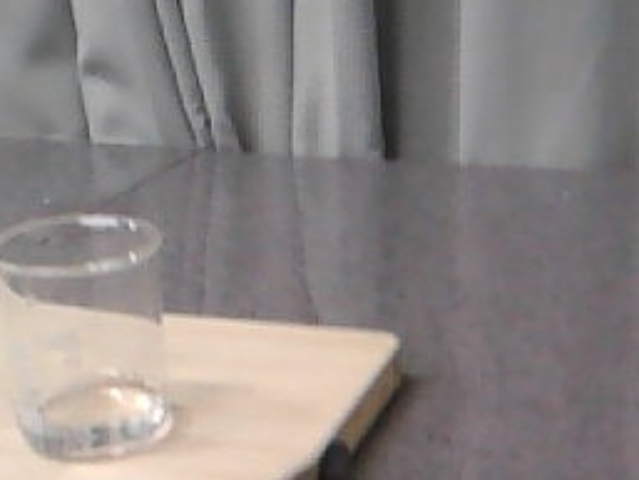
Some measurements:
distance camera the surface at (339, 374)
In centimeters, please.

40.4 centimeters

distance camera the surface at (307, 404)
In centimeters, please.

38.2 centimeters

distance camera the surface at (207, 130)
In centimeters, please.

80.3 centimeters

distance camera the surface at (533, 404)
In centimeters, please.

41.5 centimeters

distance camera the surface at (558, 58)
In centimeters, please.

72.6 centimeters

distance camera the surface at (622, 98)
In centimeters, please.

73.4 centimeters

